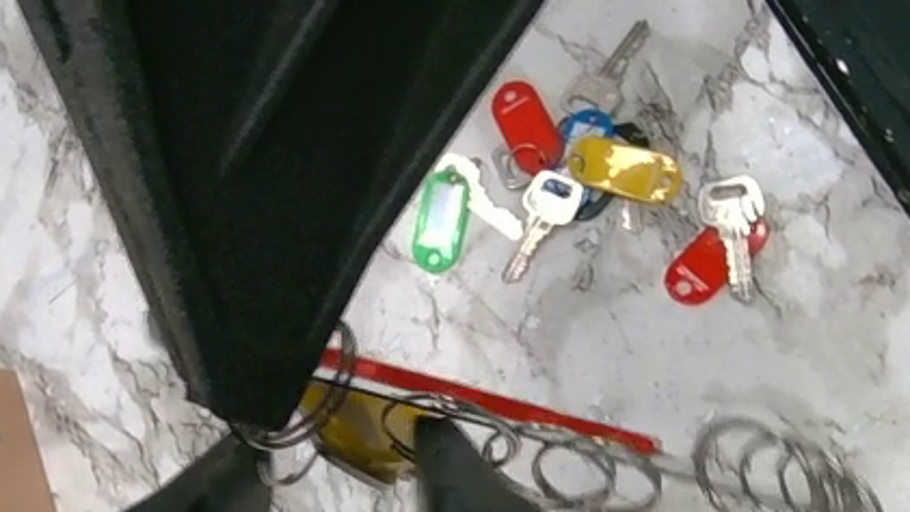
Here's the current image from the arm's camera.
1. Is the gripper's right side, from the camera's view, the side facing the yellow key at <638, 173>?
yes
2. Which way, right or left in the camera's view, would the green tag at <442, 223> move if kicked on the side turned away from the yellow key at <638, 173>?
right
